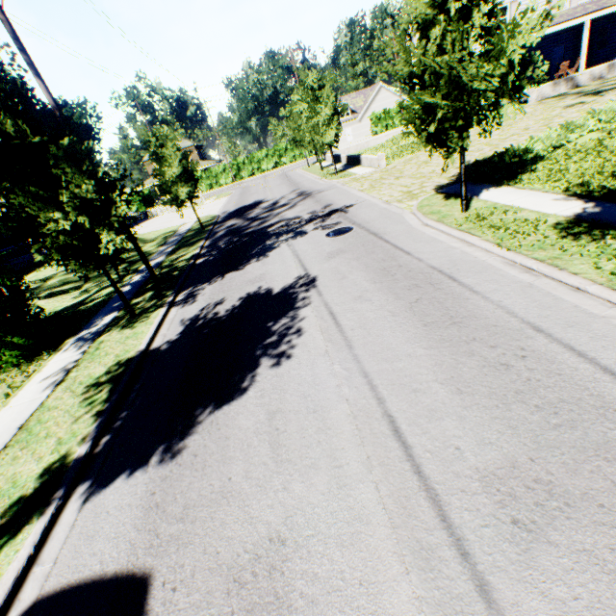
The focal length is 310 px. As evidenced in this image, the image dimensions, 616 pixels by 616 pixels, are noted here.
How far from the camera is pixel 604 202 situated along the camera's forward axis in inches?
294

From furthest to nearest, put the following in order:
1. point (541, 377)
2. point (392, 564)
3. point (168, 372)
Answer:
point (168, 372) > point (541, 377) > point (392, 564)

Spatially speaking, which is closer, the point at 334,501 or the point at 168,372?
the point at 334,501

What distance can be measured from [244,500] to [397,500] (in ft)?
5.91

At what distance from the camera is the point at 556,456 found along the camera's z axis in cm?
318

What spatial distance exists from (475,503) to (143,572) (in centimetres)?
360

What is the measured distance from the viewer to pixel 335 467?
3.77 m

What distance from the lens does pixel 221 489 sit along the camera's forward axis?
3959 mm

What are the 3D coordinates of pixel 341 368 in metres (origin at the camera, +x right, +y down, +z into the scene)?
(0.57, 1.03, 5.27)

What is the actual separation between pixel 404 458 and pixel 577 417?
1.98 m

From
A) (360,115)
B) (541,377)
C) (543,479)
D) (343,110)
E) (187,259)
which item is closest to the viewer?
(543,479)

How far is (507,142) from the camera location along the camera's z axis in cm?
1498

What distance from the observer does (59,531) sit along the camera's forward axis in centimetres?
413

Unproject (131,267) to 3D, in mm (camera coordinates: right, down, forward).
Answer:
(-10017, -2320, 17469)

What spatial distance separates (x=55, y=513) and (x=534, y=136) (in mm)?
20270

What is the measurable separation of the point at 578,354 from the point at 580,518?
2269 mm

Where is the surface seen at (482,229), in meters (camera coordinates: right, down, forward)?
(4.61, -2.07, 8.13)

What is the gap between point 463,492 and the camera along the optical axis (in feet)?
10.3

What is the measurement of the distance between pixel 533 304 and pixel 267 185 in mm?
33268

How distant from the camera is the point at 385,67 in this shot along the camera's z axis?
7977 millimetres

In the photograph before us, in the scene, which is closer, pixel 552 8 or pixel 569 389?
pixel 569 389

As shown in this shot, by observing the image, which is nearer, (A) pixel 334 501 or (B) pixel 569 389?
(A) pixel 334 501

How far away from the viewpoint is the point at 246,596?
292 cm
